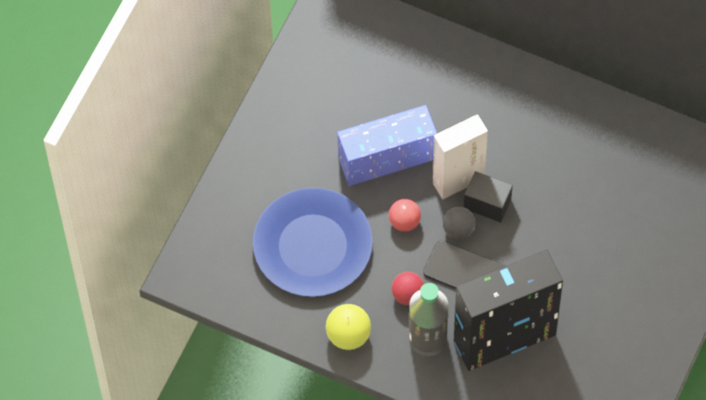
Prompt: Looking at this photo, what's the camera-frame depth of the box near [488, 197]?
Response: Approximately 5.27 meters.

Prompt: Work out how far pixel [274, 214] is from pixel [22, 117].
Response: It comes to 1.29 meters.

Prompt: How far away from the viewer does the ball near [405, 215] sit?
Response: About 5.27 meters from the camera.

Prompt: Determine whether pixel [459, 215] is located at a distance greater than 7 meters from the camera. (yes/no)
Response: No

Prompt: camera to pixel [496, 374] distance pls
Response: I'd estimate 5.19 meters.

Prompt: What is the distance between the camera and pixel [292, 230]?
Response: Maybe 5.31 meters.

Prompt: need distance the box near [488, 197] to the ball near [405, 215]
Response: Approximately 0.15 meters.

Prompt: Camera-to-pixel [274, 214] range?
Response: 5.31 meters.

